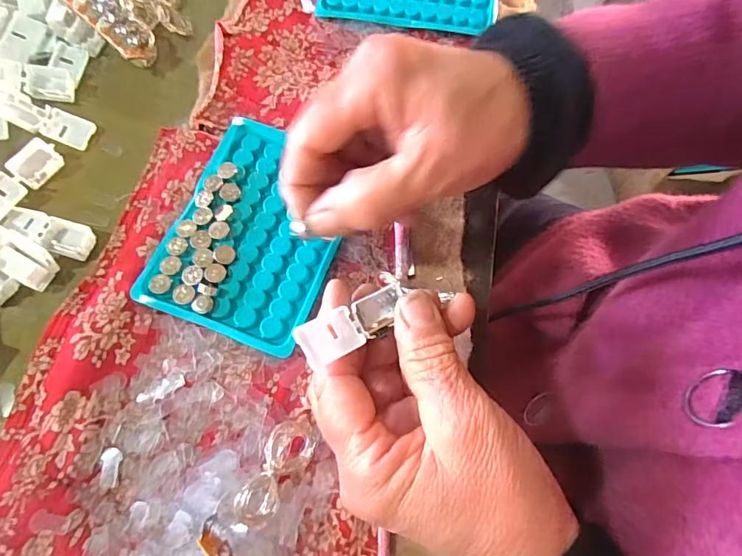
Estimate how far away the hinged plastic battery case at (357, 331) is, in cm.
21.2
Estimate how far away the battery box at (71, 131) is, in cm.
30.4
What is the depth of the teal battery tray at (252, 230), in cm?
27.8
